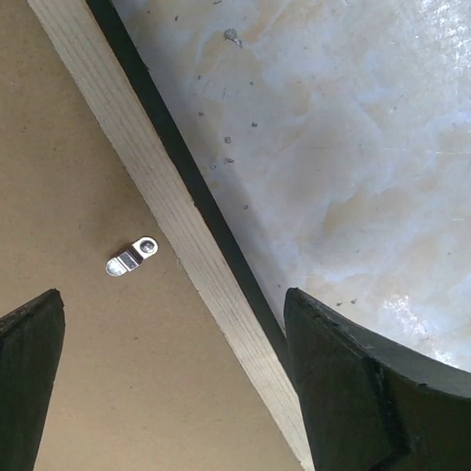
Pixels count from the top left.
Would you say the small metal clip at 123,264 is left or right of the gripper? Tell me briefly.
Going by the photo, left.
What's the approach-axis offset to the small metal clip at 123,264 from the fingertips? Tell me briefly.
Close to 1.9 centimeters.
